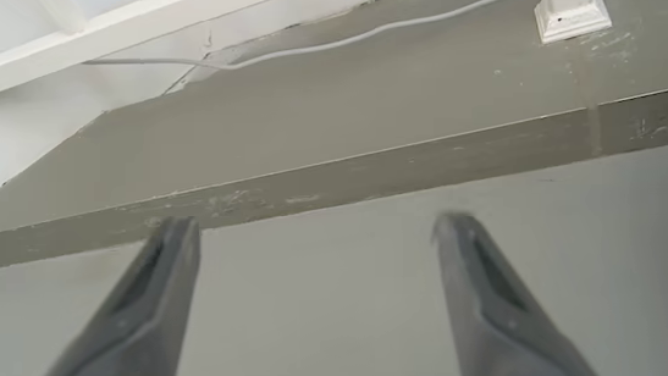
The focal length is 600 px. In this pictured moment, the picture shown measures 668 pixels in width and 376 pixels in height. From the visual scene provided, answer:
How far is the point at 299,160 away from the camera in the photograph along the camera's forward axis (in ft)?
2.298

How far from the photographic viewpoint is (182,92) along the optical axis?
0.938 meters

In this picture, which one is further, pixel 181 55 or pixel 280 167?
pixel 181 55

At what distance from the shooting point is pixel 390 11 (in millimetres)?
850

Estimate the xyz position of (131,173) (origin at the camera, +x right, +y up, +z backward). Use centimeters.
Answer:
(-28.7, 1.9, -82.9)

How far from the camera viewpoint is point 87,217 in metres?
0.814

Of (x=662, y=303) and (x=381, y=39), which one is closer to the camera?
(x=662, y=303)

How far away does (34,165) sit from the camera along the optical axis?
963mm

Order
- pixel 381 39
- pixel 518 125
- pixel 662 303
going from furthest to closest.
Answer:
1. pixel 381 39
2. pixel 518 125
3. pixel 662 303

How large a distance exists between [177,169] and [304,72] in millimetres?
220

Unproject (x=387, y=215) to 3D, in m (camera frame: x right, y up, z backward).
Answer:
(0.060, -0.032, -0.685)

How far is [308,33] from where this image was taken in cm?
89.9

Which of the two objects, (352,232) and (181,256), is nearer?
(181,256)

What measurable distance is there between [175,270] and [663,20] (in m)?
0.670

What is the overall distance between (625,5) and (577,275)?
12.46 inches

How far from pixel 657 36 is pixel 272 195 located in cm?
44.6

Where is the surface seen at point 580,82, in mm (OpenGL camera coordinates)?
(246, 105, -611)

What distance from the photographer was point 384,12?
2.790 feet

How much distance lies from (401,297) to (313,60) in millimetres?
384

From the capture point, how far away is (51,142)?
3.207ft

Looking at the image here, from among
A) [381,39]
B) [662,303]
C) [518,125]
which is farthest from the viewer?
[381,39]

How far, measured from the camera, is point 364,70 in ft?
2.550

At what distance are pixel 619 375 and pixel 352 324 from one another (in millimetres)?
242
